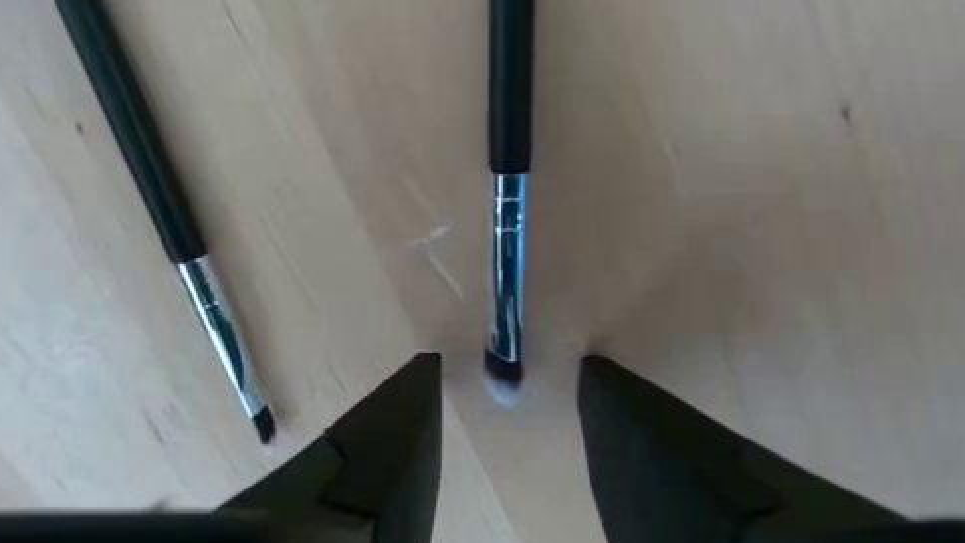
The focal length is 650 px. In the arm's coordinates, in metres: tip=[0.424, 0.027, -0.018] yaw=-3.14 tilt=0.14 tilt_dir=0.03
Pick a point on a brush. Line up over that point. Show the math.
Brush: at (508, 139)
Going straight down, the gripper lands at: (520, 383)
Offset right in the picture ≈ -0.003 m
Offset up in the picture ≈ 0.043 m
Picture right, in the arm's axes = (cos(yaw), sin(yaw)) = (cos(-3.14), sin(-3.14)) = (-1.000, -0.002)
Picture up, in the arm's axes = (-sin(yaw), cos(yaw)) = (0.002, -1.000)
Move = offset right × picture right + offset up × picture up = -0.003 × (-1.000, -0.002) + 0.043 × (0.002, -1.000) = (0.003, -0.043) m
Goal = tip + move = (0.424, 0.027) + (0.003, -0.043) = (0.427, -0.016) m
Length of the move = √(0.003² + (-0.043)²) = 0.043 m
Lined up already (within 0.02 m)? 0.043 ≥ 0.02, so no
